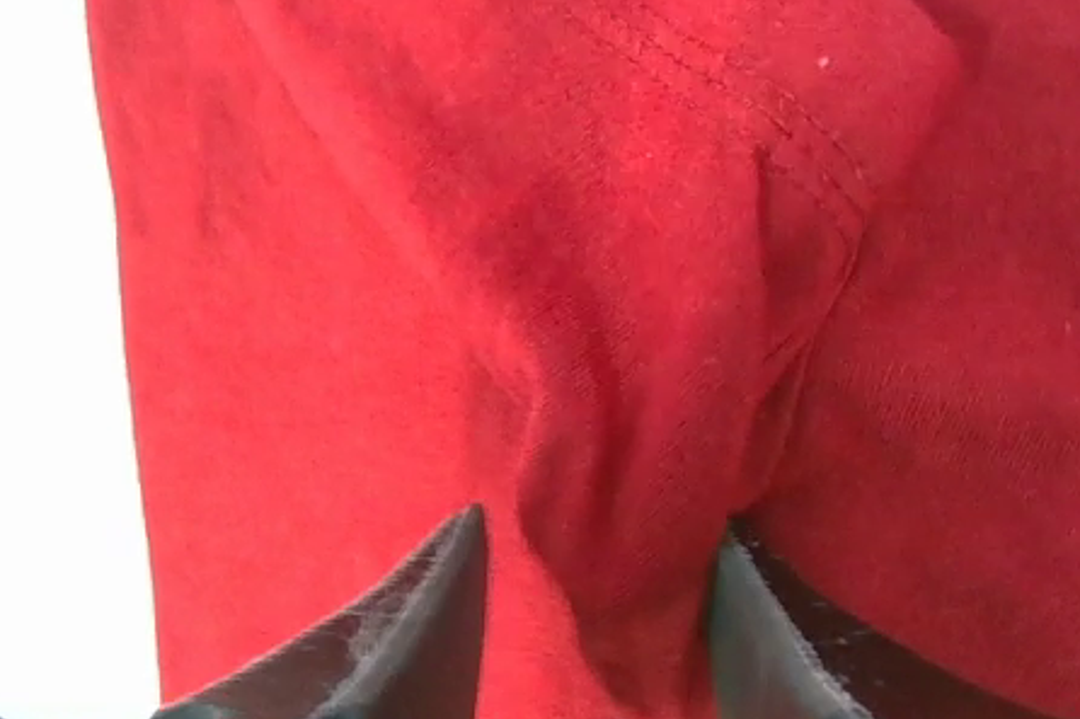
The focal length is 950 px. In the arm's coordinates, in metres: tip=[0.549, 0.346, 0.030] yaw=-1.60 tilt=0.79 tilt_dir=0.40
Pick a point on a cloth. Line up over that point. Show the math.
Cloth: pixel (887, 194)
Spot straight below the gripper: (593, 536)
Offset right in the image ≈ 0.042 m
Offset up in the image ≈ 0.051 m
Image right, in the arm's axes = (cos(yaw), sin(yaw)) = (cos(-1.60), sin(-1.60)) = (-0.029, -1.000)
Image up, in the arm's axes = (-sin(yaw), cos(yaw)) = (1.000, -0.029)
Move = offset right × image right + offset up × image up = 0.042 × (-0.029, -1.000) + 0.051 × (1.000, -0.029) = (0.050, -0.043) m
Target = tip + move = (0.549, 0.346) + (0.050, -0.043) = (0.599, 0.303) m
Distance to move = √(0.050² + (-0.043)²) = 0.066 m
Lined up before moving (within 0.02 m)? 0.066 ≥ 0.02, so no
